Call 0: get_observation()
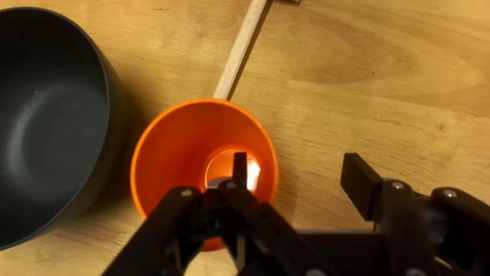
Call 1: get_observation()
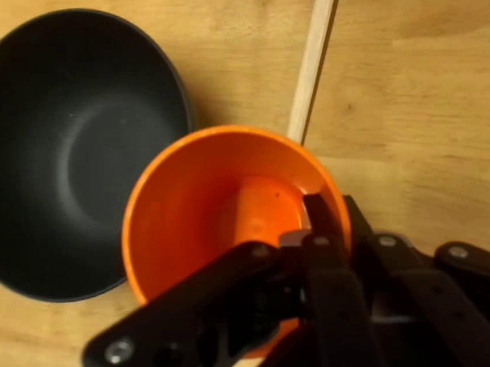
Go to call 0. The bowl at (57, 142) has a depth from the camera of 0.251m.
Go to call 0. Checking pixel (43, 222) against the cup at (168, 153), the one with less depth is the cup at (168, 153).
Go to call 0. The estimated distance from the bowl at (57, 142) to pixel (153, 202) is 0.154m.
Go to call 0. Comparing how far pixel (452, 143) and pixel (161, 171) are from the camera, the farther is pixel (452, 143).
